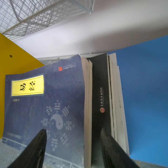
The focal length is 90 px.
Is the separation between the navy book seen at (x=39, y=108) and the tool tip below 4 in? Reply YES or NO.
YES
